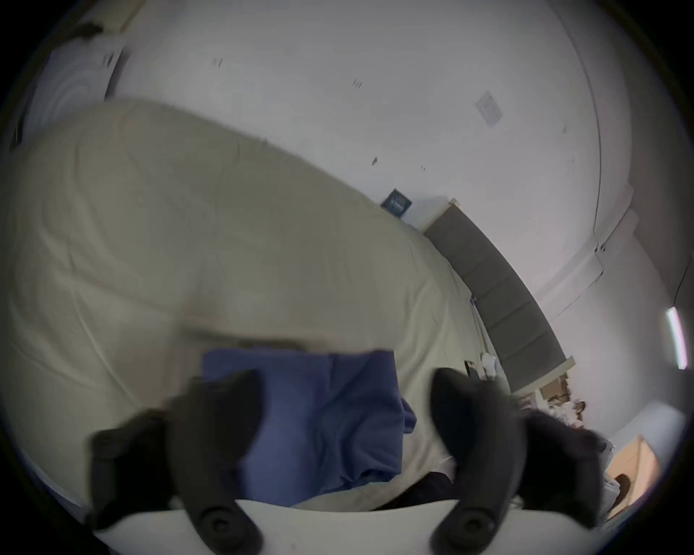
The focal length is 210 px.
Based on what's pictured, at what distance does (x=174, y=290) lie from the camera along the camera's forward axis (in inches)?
6.86

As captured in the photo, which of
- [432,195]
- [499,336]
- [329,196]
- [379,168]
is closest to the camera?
[329,196]

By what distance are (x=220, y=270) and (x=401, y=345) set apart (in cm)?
34.8

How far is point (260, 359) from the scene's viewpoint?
0.147 meters

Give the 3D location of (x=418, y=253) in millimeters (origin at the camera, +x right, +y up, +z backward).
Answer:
(319, 111, -880)

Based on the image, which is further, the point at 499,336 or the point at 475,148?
the point at 475,148

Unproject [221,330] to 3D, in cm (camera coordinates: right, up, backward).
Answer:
(-13.5, -5.6, -19.0)

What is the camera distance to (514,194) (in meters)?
1.253

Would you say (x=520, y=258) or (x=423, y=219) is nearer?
(x=423, y=219)

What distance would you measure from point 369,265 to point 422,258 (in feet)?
1.545

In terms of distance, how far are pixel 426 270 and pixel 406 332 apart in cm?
43.8

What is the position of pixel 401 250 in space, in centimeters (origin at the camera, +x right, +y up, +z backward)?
(20.5, 10.3, -75.0)

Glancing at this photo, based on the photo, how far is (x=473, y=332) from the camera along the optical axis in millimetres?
750

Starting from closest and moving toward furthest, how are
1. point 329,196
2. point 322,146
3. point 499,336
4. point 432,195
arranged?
point 329,196 < point 499,336 < point 322,146 < point 432,195

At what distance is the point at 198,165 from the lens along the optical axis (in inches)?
12.03

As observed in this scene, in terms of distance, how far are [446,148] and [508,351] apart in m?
1.125

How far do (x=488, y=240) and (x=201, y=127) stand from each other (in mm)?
1326

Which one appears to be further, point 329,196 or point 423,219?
point 423,219

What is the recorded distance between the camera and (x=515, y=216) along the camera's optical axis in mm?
1445

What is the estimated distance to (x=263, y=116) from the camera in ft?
2.313

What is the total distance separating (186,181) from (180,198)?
0.054m

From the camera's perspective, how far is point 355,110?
0.769 m

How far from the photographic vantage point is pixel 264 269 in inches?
11.17
